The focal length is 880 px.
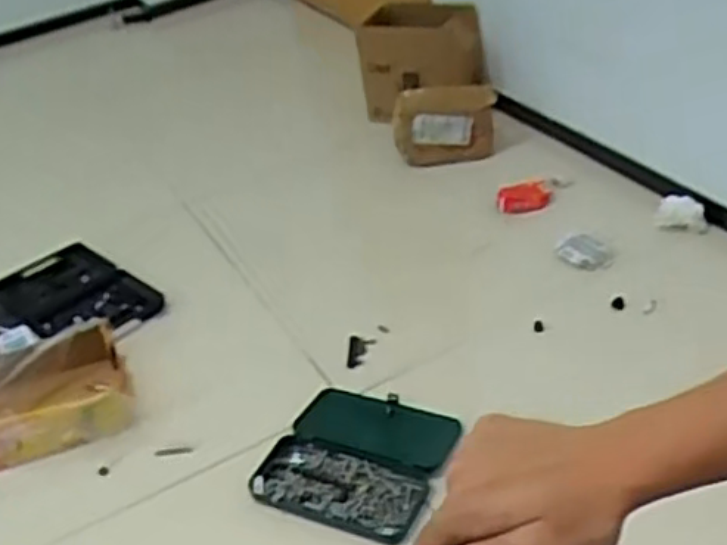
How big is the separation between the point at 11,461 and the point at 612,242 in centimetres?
108.3

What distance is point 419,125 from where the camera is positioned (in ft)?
5.852

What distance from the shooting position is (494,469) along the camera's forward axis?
1.470ft

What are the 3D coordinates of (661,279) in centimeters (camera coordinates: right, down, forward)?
(52.7, 1.2, 155.5)

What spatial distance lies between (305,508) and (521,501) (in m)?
0.846

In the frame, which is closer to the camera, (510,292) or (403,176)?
(510,292)

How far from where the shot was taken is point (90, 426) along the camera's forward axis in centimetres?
132.0

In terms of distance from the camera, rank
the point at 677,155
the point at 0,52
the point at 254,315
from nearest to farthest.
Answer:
the point at 677,155, the point at 254,315, the point at 0,52

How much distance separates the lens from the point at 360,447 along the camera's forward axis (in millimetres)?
1291

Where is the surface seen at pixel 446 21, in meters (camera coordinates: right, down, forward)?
(0.168, -0.513, 1.802)

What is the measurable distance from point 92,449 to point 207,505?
216 millimetres

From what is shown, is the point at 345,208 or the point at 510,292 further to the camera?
the point at 345,208

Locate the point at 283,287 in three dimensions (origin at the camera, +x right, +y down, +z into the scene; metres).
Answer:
(-0.148, 0.029, 1.642)

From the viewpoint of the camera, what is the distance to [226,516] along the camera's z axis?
4.032 ft

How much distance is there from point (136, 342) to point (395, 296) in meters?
0.456

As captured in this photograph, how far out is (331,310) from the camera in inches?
60.70

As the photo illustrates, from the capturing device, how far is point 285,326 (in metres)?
1.588

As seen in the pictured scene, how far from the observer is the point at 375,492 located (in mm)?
1234

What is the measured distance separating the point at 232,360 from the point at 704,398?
1174mm

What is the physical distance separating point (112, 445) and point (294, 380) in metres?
0.320

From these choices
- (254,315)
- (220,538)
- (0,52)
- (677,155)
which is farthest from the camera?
(0,52)

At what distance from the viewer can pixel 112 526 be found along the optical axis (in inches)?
48.07

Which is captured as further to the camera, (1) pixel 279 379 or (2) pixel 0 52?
(2) pixel 0 52
